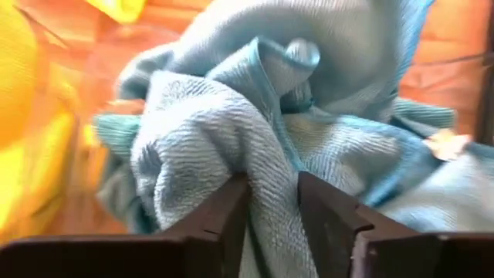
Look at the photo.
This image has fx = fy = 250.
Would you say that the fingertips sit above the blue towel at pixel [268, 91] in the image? no
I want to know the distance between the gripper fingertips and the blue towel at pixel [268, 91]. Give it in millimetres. 41 millimetres
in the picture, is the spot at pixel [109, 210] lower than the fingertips yes
